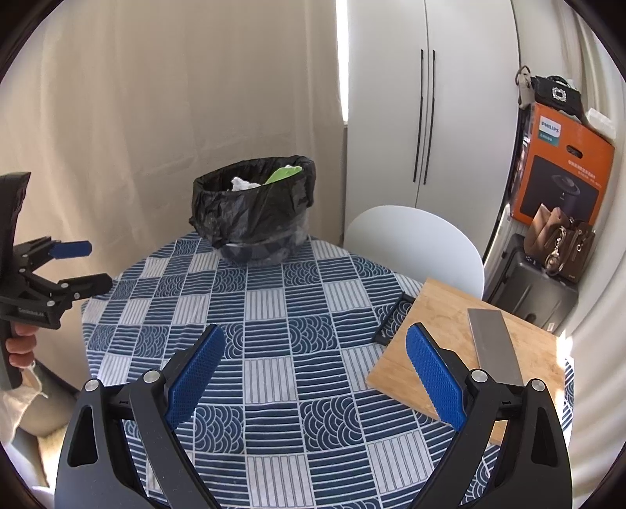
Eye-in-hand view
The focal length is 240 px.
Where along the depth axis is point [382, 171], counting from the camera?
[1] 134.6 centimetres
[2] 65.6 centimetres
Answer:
[1]
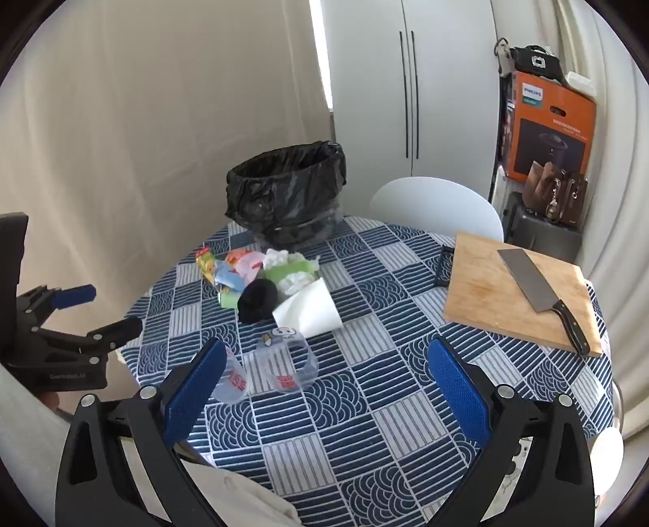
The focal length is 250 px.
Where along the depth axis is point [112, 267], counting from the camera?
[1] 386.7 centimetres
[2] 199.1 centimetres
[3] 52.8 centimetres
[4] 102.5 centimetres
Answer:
[3]
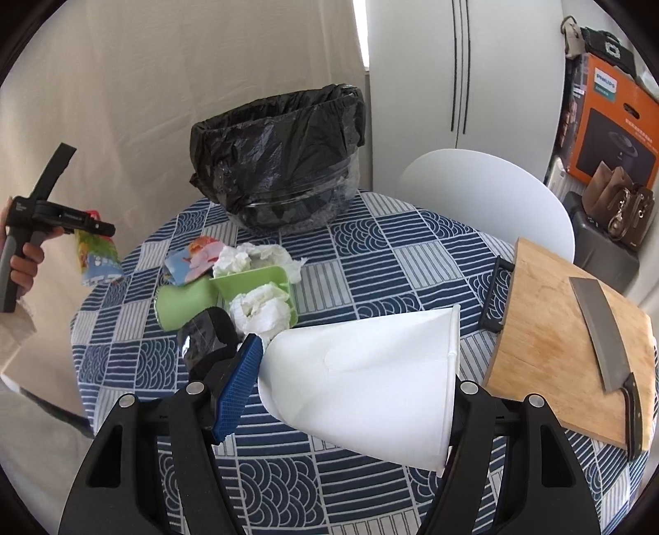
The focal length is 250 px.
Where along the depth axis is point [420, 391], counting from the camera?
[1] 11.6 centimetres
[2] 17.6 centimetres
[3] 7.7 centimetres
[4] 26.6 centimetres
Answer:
[3]
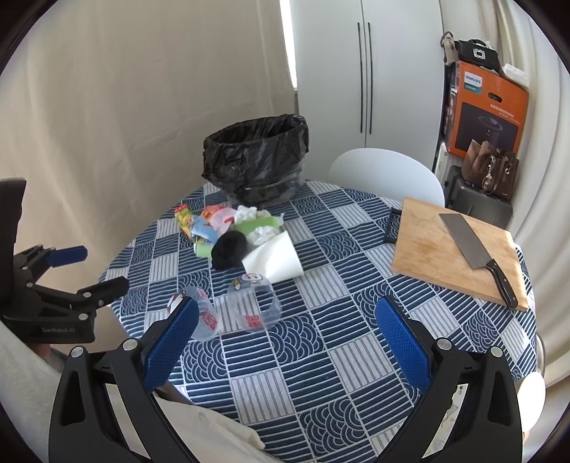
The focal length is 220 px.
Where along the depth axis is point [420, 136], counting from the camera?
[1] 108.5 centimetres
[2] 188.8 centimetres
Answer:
[1]
